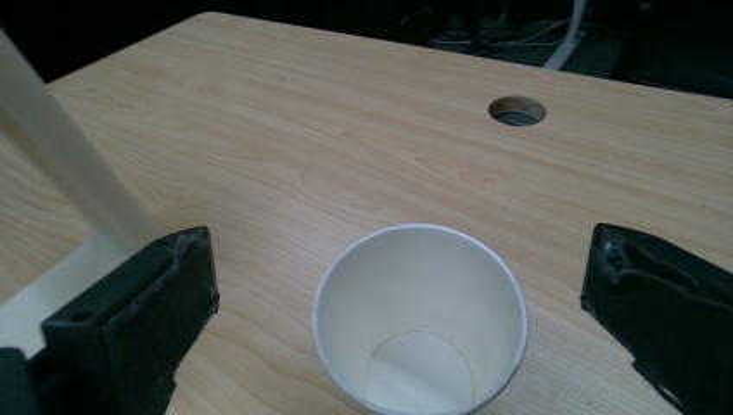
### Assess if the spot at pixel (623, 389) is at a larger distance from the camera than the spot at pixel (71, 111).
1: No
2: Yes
1

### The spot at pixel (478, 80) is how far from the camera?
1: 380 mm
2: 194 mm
1

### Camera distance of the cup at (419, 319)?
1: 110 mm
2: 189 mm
2

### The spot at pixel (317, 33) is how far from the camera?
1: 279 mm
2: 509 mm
2

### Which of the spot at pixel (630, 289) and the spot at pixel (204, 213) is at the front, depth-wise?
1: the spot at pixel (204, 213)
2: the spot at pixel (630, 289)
2

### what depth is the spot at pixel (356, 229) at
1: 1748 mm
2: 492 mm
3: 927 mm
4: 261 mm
4

